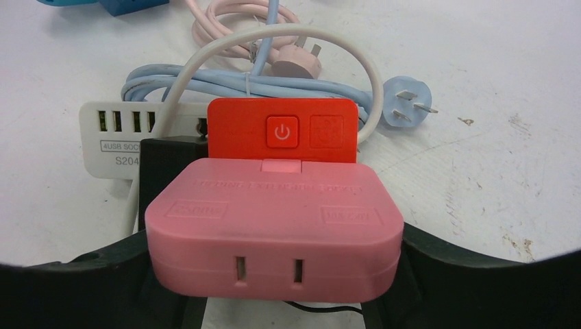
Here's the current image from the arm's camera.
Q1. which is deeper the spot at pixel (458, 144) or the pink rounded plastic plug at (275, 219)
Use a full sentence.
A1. Between the spot at pixel (458, 144) and the pink rounded plastic plug at (275, 219), the greater distance from the camera belongs to the spot at pixel (458, 144).

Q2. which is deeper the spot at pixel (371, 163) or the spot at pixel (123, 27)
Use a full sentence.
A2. Between the spot at pixel (371, 163) and the spot at pixel (123, 27), the greater distance from the camera belongs to the spot at pixel (123, 27).

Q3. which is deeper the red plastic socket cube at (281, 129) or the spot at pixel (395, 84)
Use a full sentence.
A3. Between the red plastic socket cube at (281, 129) and the spot at pixel (395, 84), the greater distance from the camera belongs to the spot at pixel (395, 84).

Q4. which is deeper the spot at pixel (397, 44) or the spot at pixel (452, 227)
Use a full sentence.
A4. Between the spot at pixel (397, 44) and the spot at pixel (452, 227), the greater distance from the camera belongs to the spot at pixel (397, 44).

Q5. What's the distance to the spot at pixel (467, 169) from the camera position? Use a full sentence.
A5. The spot at pixel (467, 169) is at a depth of 20.8 cm.

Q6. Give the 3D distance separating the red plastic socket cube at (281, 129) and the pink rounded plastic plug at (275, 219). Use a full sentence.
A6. Taking depth into account, the red plastic socket cube at (281, 129) and the pink rounded plastic plug at (275, 219) are 4.4 cm apart.

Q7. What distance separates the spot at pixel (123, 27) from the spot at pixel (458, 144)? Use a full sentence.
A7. The segment joining the spot at pixel (123, 27) and the spot at pixel (458, 144) has a length of 31.3 cm.

